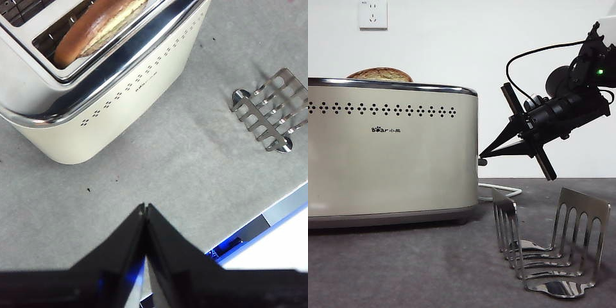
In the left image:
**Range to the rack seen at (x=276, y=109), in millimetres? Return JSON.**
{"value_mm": 443}

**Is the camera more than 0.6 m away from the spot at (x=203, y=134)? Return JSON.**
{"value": false}

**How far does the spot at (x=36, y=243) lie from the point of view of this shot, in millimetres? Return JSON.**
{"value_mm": 364}

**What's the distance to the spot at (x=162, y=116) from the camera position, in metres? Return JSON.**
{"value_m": 0.422}

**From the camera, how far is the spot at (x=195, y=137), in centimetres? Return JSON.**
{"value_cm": 42.1}

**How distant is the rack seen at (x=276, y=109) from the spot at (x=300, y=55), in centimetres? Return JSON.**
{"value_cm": 10.6}

